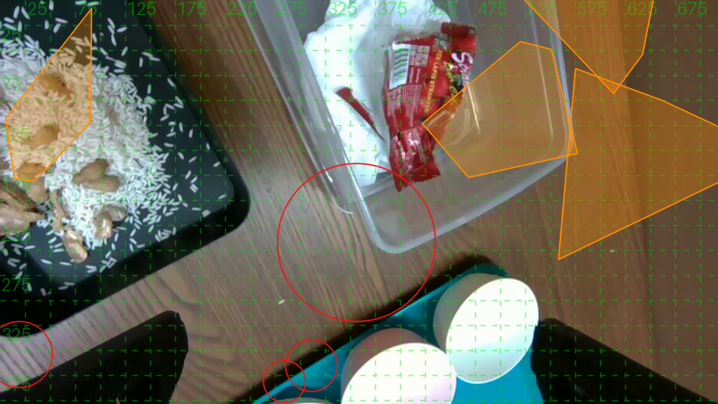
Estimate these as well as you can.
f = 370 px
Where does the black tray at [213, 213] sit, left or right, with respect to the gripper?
Left

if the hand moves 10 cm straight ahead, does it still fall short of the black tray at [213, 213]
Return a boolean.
True

